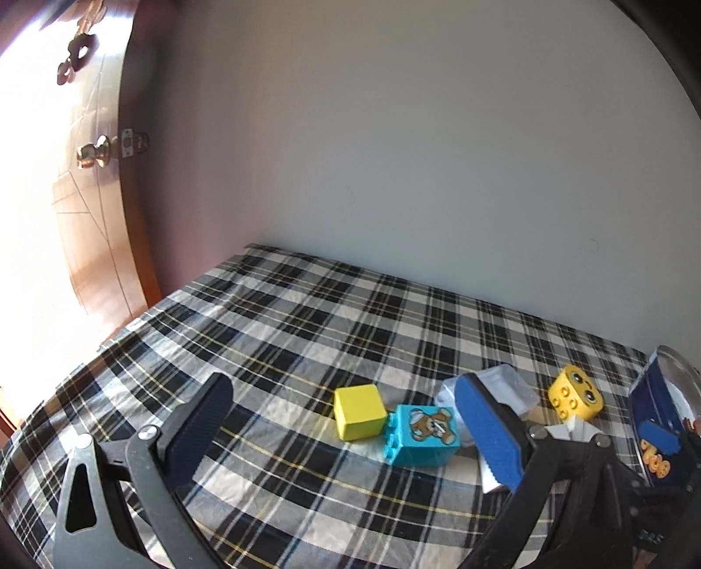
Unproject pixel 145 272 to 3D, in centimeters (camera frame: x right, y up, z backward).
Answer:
(-40.2, 5.6, -43.8)

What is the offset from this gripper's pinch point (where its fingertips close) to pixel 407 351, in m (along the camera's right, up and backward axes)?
(0.062, -0.015, -0.116)

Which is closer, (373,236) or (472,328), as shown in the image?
(472,328)

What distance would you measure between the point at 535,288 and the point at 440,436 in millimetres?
286

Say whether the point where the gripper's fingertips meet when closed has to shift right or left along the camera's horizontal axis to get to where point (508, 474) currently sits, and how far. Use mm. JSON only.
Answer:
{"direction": "right", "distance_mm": 50}

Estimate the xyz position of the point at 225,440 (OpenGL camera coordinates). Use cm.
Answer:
(-8.0, -9.6, -15.3)

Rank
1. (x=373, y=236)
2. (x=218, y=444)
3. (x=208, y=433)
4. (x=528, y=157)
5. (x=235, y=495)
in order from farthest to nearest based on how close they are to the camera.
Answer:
(x=373, y=236), (x=528, y=157), (x=218, y=444), (x=235, y=495), (x=208, y=433)

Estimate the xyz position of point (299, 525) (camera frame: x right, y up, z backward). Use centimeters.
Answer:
(-2.4, -12.9, -11.1)

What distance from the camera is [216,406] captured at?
0.083 metres

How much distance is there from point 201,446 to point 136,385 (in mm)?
169

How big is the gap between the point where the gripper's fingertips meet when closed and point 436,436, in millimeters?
74

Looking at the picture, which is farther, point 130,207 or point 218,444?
point 130,207

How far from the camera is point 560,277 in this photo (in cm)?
28.3

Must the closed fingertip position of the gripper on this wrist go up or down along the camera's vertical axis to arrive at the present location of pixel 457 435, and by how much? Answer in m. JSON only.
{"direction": "down", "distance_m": 0.049}

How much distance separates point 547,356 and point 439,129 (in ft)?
0.996

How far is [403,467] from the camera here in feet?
0.486

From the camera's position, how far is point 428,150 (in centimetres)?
28.3

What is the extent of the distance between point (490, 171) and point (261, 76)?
360mm

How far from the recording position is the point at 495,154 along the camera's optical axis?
25.2 centimetres

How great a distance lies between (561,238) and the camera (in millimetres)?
261

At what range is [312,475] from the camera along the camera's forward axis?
14.1 centimetres

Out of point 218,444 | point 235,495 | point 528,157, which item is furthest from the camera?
point 528,157

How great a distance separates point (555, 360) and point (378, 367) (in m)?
0.224

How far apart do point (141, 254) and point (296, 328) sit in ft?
1.331

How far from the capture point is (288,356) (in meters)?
0.229

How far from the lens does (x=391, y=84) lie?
253mm
